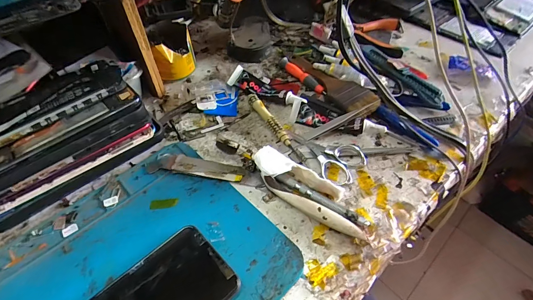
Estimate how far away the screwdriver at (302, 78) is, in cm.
40.3
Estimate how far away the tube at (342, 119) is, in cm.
34.7
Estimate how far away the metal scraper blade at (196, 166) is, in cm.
30.7
